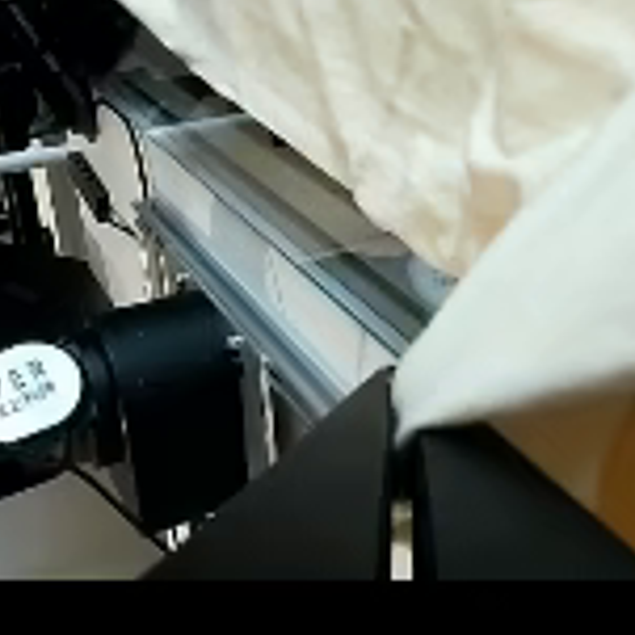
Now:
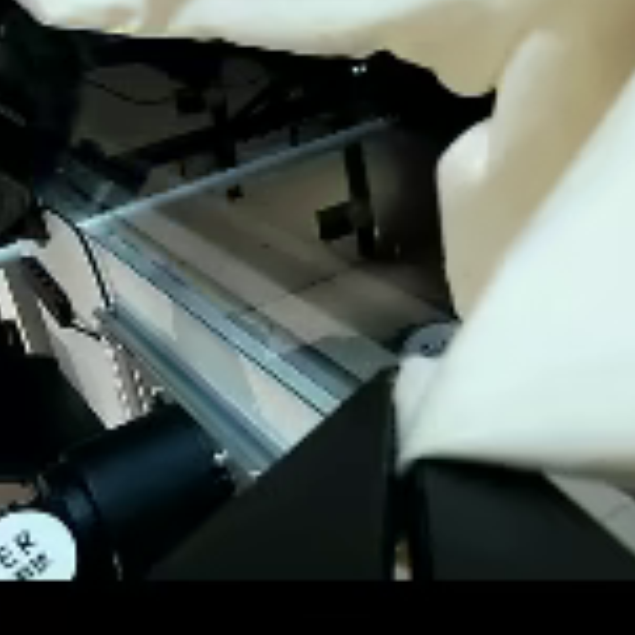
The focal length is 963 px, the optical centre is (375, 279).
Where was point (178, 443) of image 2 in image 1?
[196, 326]
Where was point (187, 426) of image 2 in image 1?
[206, 312]
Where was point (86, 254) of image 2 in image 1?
[132, 148]
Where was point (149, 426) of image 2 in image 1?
[170, 308]
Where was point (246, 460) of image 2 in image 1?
[258, 347]
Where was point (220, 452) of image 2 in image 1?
[234, 336]
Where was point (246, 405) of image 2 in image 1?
[267, 301]
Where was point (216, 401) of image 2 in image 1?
[238, 294]
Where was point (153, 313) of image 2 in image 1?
[190, 208]
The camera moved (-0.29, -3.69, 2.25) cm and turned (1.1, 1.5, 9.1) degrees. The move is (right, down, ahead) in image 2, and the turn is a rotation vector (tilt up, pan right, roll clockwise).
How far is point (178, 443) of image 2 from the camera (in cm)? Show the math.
Same point in image 1: (196, 326)
Lens distortion: small
With the camera's turn undone = (196, 326) rotated by (-1.1, -1.5, -9.1) degrees = (181, 375)
Shift in y = 375 - 443 = -68 px
Pixels from centre = 375 - 279 = 96 px
Depth = (focal length · move down - pixels from centre · move ahead) / shift = (963 · (-3.69) - 96 · 2.25) / (-68) = (-3553.47 - 216) / (-68) = -3769.47 / (-68) = 55.4 cm
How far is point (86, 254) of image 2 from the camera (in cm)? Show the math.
Same point in image 1: (132, 148)
Lens distortion: small
With the camera's turn undone = (132, 148) rotated by (-1.1, -1.5, -9.1) degrees = (89, 208)
Shift in y = 208 - 254 = -46 px
Pixels from centre = 208 - 279 = -71 px
Depth = (focal length · move down - pixels from centre · move ahead) / shift = (963 · (-3.69) - (-71) · 2.25) / (-46) = (-3553.47 - (-159.75)) / (-46) = -3393.72 / (-46) = 73.8 cm
